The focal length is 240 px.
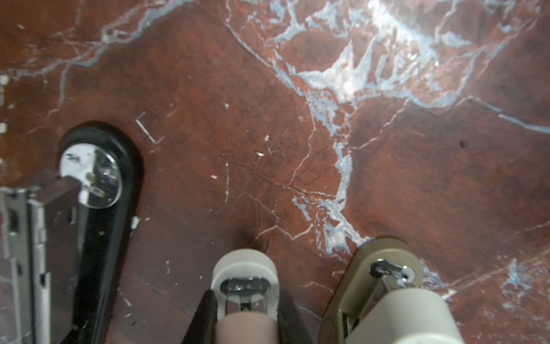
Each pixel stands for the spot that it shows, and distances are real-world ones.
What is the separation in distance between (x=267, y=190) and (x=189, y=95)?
0.051m

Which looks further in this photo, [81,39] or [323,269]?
[323,269]

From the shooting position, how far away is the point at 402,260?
11.1cm

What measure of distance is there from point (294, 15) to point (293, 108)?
0.100 feet

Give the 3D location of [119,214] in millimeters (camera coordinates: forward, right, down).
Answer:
(107, -72, 18)

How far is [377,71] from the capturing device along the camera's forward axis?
9.3 cm

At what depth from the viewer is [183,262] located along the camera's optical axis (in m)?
0.126

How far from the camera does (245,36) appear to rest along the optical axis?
0.292ft

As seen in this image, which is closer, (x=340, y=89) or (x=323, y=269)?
(x=340, y=89)

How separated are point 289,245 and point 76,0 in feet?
0.427

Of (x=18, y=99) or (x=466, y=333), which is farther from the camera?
(x=466, y=333)

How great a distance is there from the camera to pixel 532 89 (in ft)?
0.311

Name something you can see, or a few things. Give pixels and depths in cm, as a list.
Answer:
- marble table [279, 117]: 9.9 cm
- small beige stapler [244, 274]: 9.5 cm
- black stapler [106, 230]: 11.0 cm

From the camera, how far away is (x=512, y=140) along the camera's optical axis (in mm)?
101

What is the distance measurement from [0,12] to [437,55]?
168 millimetres

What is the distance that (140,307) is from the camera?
0.138 meters

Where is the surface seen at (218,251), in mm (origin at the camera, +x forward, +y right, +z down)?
(123, -29, 38)

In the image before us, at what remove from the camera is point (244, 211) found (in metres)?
0.115
